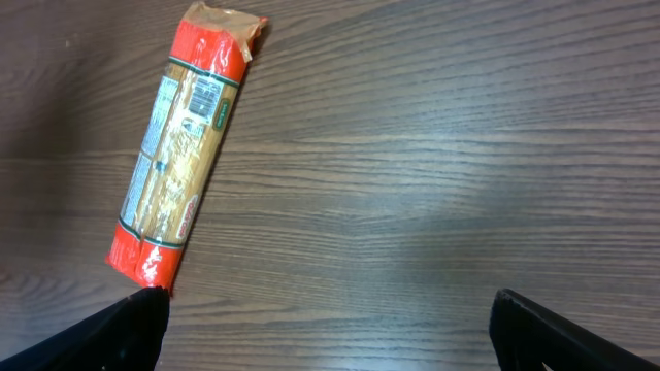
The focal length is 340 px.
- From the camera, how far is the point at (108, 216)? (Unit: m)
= 0.409
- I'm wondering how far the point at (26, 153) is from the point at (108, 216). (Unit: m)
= 0.177
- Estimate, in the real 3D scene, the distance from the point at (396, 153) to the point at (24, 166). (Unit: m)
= 0.509
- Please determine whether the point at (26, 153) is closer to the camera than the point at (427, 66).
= no
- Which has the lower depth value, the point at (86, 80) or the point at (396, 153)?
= point at (396, 153)
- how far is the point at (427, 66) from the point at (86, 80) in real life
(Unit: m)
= 0.419
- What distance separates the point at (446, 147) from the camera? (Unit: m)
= 0.287
